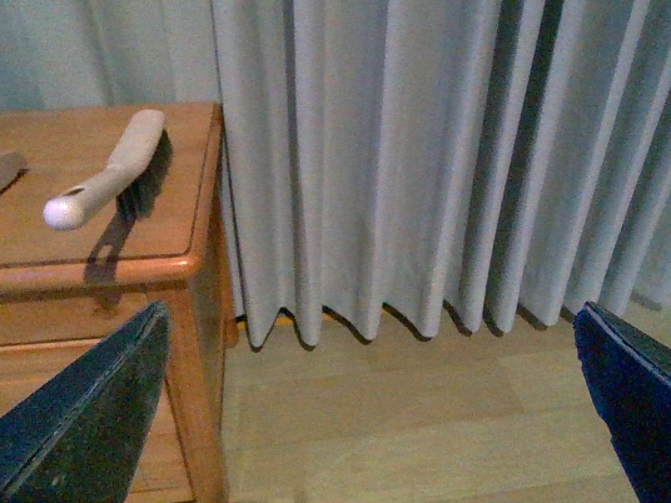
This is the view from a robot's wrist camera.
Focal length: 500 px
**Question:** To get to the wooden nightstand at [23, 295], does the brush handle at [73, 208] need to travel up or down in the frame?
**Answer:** down

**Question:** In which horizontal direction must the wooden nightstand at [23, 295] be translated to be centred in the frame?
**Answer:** right

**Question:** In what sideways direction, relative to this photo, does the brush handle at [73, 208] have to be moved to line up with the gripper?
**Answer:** right

